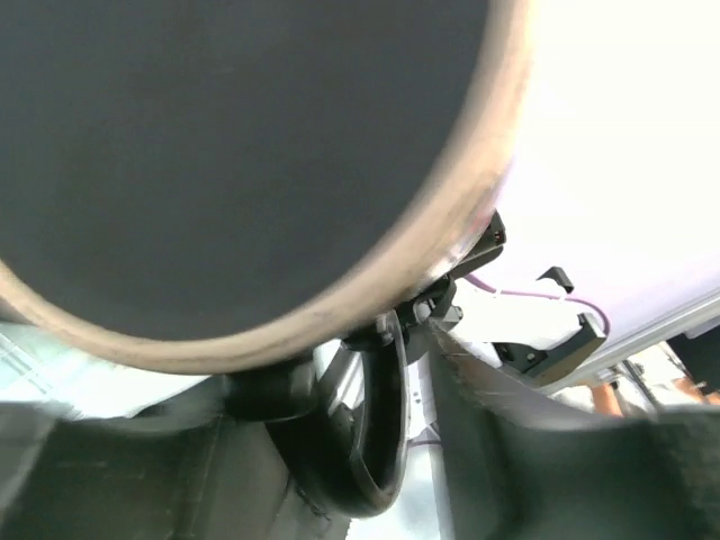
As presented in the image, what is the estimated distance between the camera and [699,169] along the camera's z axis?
2.210 feet

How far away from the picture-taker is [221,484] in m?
0.083

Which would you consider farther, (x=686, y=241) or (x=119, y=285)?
(x=686, y=241)

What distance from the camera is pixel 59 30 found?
64 mm

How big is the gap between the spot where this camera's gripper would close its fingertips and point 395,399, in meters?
0.027

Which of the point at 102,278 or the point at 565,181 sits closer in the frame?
the point at 102,278

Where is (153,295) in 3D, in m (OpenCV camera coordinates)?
(-0.029, 0.003, 0.061)

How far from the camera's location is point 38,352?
18.71 inches

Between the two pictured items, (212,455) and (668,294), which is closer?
(212,455)

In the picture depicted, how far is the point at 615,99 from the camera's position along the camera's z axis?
653 mm

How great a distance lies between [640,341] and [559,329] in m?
0.452

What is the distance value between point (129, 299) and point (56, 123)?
29mm

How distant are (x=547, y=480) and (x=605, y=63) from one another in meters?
0.732

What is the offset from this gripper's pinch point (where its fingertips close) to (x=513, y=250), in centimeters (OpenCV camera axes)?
(27.2, -6.0, 64.3)

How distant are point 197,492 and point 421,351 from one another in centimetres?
26.5

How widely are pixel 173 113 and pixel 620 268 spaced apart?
84.5cm

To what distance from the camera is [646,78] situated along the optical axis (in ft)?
2.063

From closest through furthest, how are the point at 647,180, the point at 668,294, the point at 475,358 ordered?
1. the point at 475,358
2. the point at 647,180
3. the point at 668,294

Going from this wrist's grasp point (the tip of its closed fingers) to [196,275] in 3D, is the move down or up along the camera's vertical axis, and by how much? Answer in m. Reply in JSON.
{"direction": "up", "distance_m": 0.017}

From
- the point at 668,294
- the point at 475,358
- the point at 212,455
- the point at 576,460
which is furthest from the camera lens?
the point at 668,294

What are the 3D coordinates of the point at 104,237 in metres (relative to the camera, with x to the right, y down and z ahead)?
(-0.038, -0.005, 0.063)

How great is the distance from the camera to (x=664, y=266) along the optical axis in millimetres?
743

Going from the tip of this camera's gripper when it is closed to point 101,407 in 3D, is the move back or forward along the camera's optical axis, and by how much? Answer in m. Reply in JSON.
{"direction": "forward", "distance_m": 0.341}

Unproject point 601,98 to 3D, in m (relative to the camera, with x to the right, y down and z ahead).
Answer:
(0.358, -0.264, 0.656)

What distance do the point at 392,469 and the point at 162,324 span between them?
0.295 feet

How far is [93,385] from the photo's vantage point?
499 mm

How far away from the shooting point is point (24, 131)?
66mm
